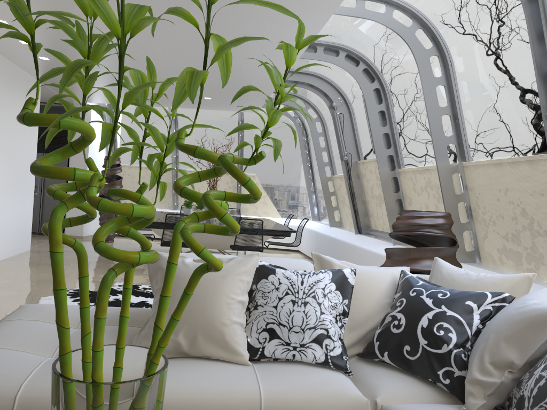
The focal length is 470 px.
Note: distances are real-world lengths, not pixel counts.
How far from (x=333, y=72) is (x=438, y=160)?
2967 millimetres

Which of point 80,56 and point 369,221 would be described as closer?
point 80,56

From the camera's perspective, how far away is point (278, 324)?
224 cm

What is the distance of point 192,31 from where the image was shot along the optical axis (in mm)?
4937

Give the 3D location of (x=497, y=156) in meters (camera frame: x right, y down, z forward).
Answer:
(2.01, -0.43, 4.25)

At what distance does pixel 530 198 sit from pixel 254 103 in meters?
5.66

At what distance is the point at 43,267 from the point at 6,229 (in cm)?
100

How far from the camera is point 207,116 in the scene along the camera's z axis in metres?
10.8

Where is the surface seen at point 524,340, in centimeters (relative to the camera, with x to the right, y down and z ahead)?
(94, 51, 177)

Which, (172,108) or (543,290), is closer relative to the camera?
(172,108)

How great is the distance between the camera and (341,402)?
6.36 ft

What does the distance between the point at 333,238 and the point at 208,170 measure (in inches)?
289

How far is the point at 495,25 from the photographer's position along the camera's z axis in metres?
3.88

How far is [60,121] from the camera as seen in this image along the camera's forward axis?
29.3 inches

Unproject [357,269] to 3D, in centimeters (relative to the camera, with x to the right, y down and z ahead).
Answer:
(46, 35, 259)

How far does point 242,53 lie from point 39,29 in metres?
2.25

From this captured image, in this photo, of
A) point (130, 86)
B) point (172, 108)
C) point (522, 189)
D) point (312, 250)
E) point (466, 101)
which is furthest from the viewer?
point (312, 250)

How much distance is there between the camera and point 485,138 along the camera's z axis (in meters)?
4.37

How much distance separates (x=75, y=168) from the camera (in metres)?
0.76

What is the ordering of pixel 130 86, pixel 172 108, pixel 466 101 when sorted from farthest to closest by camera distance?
pixel 466 101
pixel 172 108
pixel 130 86

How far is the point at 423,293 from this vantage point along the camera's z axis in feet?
7.54

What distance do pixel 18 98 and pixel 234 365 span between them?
6721mm

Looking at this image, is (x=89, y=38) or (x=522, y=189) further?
(x=522, y=189)
